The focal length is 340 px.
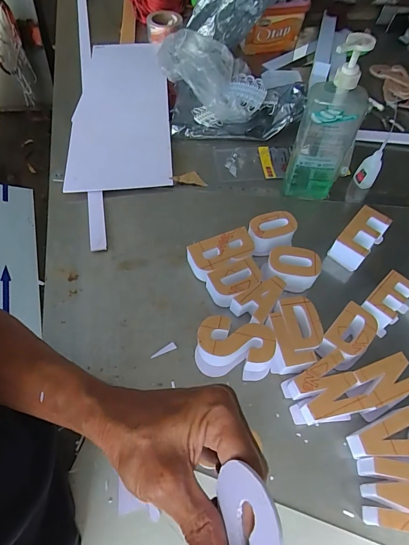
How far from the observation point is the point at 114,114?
2.765 feet

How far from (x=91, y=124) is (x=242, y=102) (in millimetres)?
378

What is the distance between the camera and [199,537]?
192 mm

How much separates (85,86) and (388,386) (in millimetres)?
976

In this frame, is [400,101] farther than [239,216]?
Yes

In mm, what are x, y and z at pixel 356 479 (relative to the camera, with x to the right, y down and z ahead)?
(199, 271, 447)

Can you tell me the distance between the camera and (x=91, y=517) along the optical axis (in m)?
0.415

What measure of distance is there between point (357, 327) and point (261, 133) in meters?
0.502

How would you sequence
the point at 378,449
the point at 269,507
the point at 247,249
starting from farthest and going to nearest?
the point at 247,249, the point at 378,449, the point at 269,507

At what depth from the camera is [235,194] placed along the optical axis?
706mm

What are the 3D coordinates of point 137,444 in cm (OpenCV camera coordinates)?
(-4.0, 10.2, 20.3)

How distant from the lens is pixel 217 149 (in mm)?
769

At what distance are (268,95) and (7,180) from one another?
1.456 meters

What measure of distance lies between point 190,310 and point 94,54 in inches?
32.44

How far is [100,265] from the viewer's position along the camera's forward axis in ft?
1.970

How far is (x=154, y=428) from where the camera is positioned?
206mm

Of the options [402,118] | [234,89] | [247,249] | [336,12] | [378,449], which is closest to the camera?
[378,449]

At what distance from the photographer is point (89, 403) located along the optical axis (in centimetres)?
23.1

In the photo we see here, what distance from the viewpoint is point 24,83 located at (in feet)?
5.511

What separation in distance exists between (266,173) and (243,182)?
0.055m

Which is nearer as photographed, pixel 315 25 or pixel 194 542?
pixel 194 542

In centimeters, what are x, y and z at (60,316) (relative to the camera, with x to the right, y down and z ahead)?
(-23.4, 7.1, 55.4)

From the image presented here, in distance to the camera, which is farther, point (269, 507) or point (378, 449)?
point (378, 449)
